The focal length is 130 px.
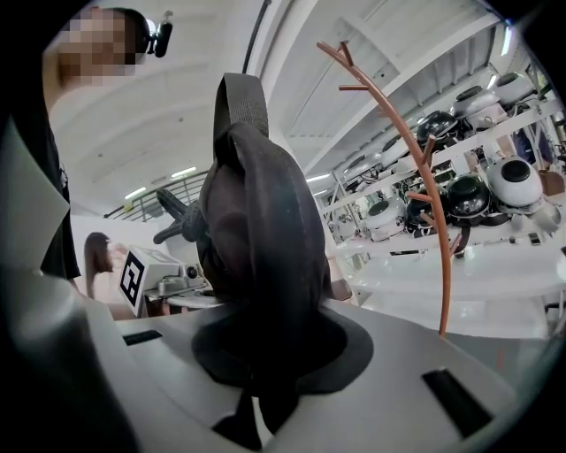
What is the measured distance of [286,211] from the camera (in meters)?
0.080

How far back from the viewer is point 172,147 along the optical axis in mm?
3447

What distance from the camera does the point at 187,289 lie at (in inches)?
6.43

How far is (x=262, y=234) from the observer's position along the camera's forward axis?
77 millimetres

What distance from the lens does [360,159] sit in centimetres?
92.4

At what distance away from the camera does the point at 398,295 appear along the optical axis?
83.0 centimetres

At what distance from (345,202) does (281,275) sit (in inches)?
41.69

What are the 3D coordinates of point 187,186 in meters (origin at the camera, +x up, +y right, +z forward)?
(1.291, -2.863, 3.559)

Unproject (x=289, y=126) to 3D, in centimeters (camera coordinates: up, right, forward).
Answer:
(171.4, 14.0, 196.5)

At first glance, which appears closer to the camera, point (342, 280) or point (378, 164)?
point (378, 164)

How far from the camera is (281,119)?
1.453 m

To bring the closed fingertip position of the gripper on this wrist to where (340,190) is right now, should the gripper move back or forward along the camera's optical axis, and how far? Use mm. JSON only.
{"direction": "forward", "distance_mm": 1577}

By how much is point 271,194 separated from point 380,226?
1093mm

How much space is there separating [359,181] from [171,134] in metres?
5.325

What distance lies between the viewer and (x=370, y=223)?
0.959 meters

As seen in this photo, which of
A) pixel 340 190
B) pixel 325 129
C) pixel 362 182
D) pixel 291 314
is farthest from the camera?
pixel 325 129

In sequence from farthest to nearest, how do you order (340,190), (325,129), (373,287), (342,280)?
(325,129) → (340,190) → (342,280) → (373,287)

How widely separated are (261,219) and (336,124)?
3.265m

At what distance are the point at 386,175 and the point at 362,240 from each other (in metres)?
0.718

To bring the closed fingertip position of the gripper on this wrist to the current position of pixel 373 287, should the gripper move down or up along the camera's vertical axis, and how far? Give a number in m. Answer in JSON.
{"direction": "down", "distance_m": 0.504}

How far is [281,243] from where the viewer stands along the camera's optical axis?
0.256 feet

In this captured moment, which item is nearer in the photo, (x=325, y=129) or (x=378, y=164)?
(x=378, y=164)

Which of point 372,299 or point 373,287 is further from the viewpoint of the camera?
point 372,299

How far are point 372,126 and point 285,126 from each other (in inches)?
61.10

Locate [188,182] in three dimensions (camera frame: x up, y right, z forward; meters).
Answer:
(1.412, -2.862, 3.583)

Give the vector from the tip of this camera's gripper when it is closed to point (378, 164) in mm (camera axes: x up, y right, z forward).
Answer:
(548, 752, 745)

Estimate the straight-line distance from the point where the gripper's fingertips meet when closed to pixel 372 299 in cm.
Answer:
201.9
